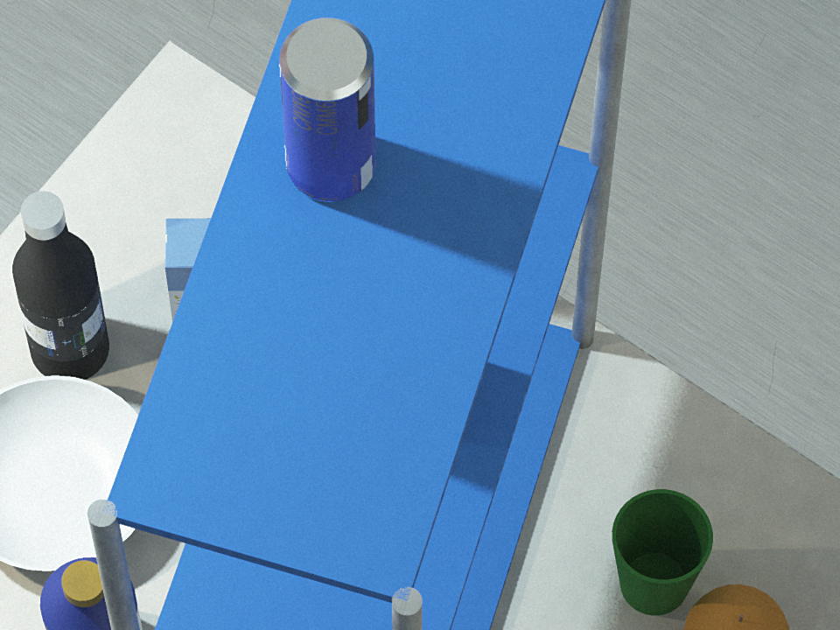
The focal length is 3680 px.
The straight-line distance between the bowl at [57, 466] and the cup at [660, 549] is 1.5 ft.
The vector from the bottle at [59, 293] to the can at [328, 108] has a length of 2.0 ft.
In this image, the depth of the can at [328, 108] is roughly 6.8 ft.
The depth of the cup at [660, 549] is 8.9 ft.
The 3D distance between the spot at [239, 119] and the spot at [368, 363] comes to 2.5 ft.
